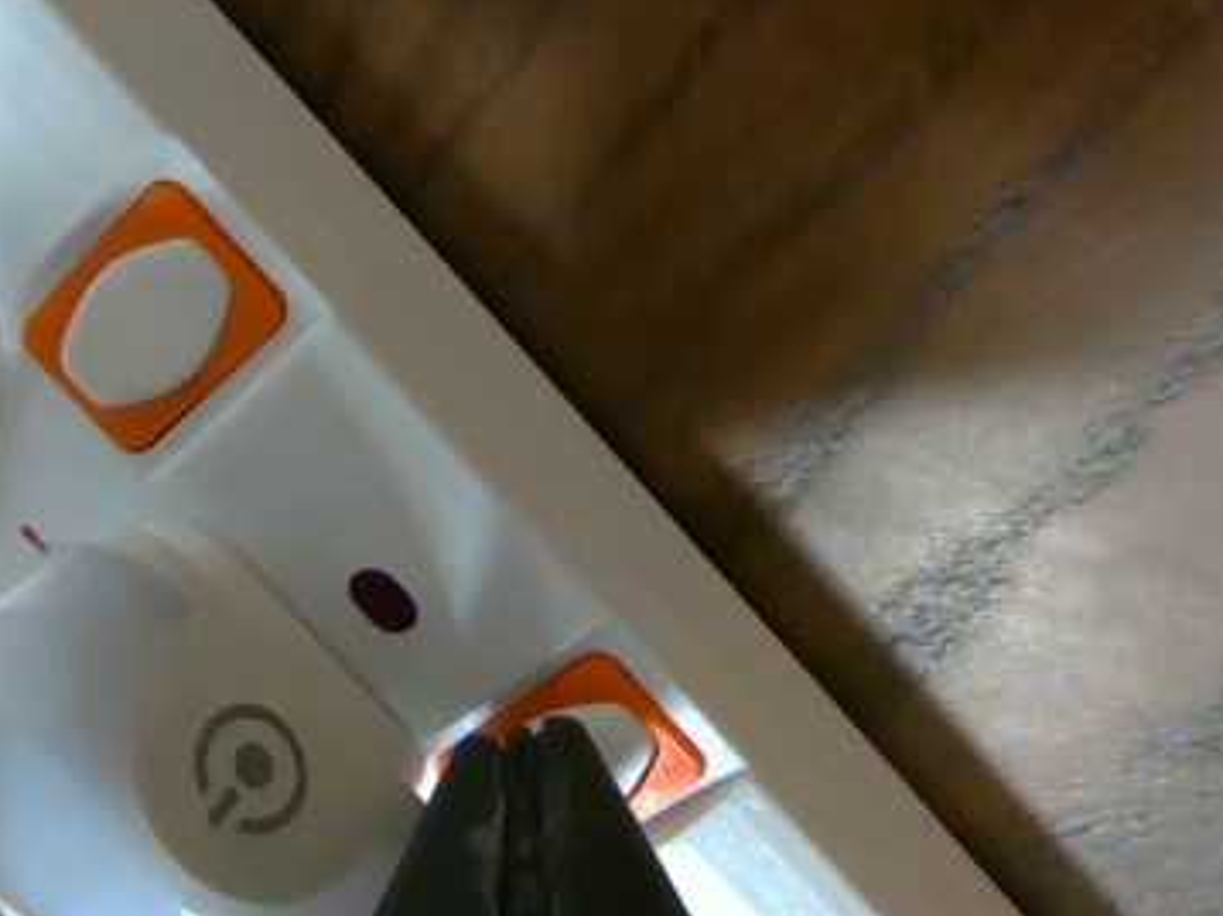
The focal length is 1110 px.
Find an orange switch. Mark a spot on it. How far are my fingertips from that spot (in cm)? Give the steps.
Where the fingertips would meet: at (468, 814), depth ≈ 9.5 cm
Orange switch: at (158, 312), depth ≈ 9.5 cm
Forward = object depth - fingertip depth = 9.5 - 9.5 = 0.0 cm
Right of the fingertips ≈ -2.6 cm
Down from the fingertips ≈ -4.3 cm
Straight-line distance = √(forward² + right² + down²) = √(0.0² + (-2.6)² + (-4.3)²) = 5.0 cm
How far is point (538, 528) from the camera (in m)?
0.094
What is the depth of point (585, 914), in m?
0.063
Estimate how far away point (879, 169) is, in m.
0.086
